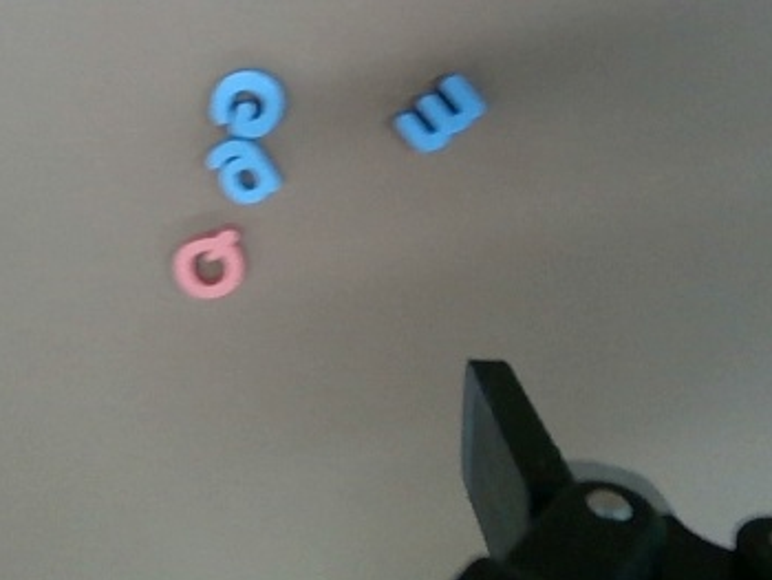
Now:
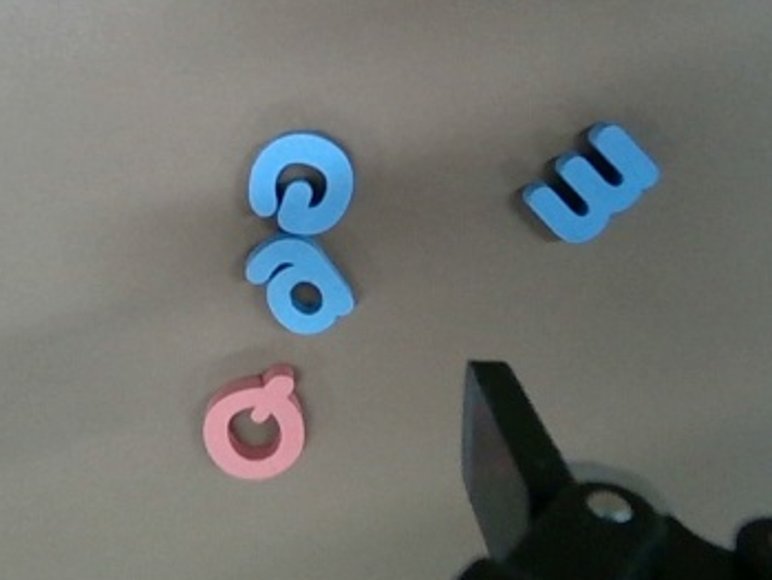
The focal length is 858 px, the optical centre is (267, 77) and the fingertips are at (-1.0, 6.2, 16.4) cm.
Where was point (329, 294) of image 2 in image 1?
[264, 177]
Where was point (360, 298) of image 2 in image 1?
[285, 181]
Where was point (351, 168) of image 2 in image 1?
[283, 95]
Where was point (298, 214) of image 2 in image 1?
[244, 124]
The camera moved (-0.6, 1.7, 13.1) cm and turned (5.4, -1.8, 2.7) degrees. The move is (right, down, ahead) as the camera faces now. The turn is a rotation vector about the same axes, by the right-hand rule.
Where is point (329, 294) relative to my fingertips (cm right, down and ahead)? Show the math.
Same point in image 1: (264, 177)
Lens distortion: small
Corrected for the turn = (264, 177) rotated by (-5.4, 1.8, -2.7) degrees = (298, 260)
Disparity in y = 260 − 294 = -34 px
Pixels from centre = 260 − 77 = 183 px
Depth = (focal length × move down − pixels from centre × move ahead) / disparity = (858 × 1.7 − 183 × 13.1) / (-34) = (1458.6 − 2397.3) / (-34) = -938.7 / (-34) = 27.6 cm
Right of the camera = (x − centre x) × depth / focal length = (329 − 267) × 27.6 / 858 = 2.0 cm
Down from the camera = (y − centre y) × depth / focal length = (294 − 77) × 27.6 / 858 = 7.0 cm
Offset = (right, down, depth) − fingertips = (2.0, 7.0, 27.6) − (-1.0, 6.2, 16.4) = (3.0, 0.8, 11.2) cm
If I closed now, would that point be between the fingertips? no
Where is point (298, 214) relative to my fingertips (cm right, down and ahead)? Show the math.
Same point in image 1: (244, 124)
Lens distortion: small, but the point shifts too little to triangulate reliably
Depth ≈ 26.6 cm
Right of the camera = (x − centre x) × depth / focal length = (298 − 267) × 26.6 / 858 = 1.0 cm
Down from the camera = (y − centre y) × depth / focal length = (214 − 77) × 26.6 / 858 = 4.2 cm
Offset = (right, down, depth) − fingertips = (1.0, 4.2, 26.6) − (-1.0, 6.2, 16.4) = (2.0, -2.0, 10.2) cm
If I closed now, would that point be between the fingertips? no
